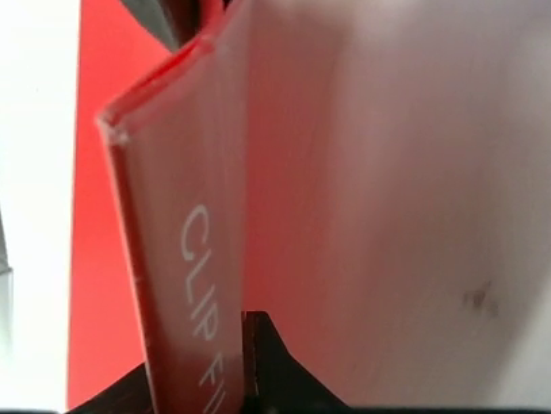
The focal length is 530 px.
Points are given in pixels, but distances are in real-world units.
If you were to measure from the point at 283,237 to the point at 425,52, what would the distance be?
7.4 cm

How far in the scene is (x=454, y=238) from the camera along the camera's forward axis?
0.471 ft

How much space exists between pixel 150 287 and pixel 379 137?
0.11 m

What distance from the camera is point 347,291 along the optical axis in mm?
169

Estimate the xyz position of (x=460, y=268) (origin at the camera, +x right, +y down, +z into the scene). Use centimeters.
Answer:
(5.0, 1.7, 14.4)

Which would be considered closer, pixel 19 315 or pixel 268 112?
pixel 268 112

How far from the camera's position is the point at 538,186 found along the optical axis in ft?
0.42

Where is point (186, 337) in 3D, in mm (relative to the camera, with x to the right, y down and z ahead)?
(-11, 16, 65)

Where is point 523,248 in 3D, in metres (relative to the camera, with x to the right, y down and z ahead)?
(0.061, 0.010, 0.132)

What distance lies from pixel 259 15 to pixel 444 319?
111 millimetres

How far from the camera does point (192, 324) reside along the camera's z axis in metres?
0.07

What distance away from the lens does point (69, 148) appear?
0.908 feet

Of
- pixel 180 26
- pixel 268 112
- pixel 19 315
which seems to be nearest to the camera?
pixel 180 26

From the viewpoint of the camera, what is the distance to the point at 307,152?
0.17 m

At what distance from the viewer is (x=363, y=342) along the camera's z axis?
0.17 meters

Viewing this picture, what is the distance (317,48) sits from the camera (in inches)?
6.41

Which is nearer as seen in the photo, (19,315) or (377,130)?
(377,130)

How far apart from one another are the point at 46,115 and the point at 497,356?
0.25 m

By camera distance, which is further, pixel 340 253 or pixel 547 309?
pixel 340 253

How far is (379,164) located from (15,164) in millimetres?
258

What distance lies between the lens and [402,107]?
5.83 inches

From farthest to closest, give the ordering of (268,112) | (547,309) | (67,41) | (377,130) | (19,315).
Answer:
(19,315) → (67,41) → (268,112) → (377,130) → (547,309)

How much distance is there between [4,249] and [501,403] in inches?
13.36
